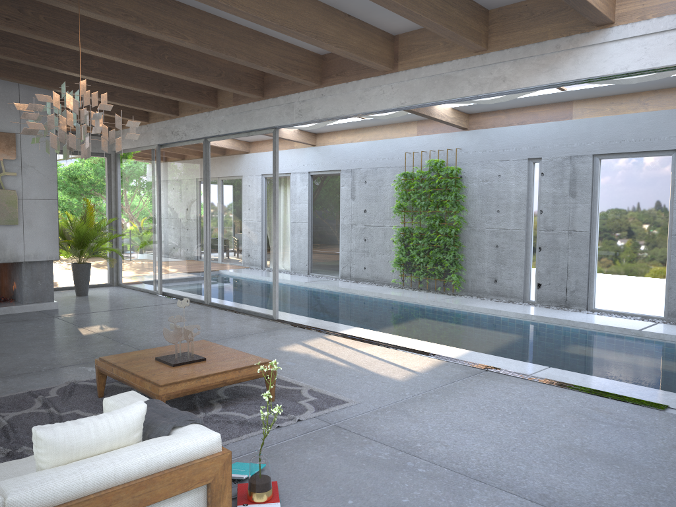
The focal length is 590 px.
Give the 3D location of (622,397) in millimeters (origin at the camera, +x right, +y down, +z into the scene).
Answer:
(2442, 1239, 5030)

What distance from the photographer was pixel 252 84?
7.99m

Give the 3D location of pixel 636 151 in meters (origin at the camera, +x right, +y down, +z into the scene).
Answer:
(4.45, -1.52, 8.72)

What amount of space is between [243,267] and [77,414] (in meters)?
4.63

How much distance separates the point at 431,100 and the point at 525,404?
3.19 metres

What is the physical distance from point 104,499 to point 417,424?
2522mm

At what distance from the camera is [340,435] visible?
4.15 meters

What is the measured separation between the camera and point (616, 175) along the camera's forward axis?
902cm

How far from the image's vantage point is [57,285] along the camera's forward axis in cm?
1126

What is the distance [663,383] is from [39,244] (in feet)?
28.0

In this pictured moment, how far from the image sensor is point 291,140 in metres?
13.5

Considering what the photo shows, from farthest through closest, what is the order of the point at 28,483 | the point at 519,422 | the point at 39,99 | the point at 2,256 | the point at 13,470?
the point at 2,256 → the point at 519,422 → the point at 39,99 → the point at 13,470 → the point at 28,483

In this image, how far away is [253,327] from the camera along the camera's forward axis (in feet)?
25.9

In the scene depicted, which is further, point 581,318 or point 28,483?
point 581,318

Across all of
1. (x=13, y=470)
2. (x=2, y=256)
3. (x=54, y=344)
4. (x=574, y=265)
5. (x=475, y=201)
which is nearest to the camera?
(x=13, y=470)

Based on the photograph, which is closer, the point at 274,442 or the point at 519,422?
the point at 274,442

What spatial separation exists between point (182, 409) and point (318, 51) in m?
4.59

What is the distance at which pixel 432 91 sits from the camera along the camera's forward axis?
614 cm

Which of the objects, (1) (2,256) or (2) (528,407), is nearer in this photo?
(2) (528,407)

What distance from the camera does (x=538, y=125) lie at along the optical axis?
386 inches

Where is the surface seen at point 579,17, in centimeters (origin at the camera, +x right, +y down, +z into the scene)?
(206, -201, 499)

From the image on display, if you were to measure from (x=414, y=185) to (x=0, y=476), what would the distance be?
30.9 feet

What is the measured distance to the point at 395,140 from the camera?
1202 centimetres
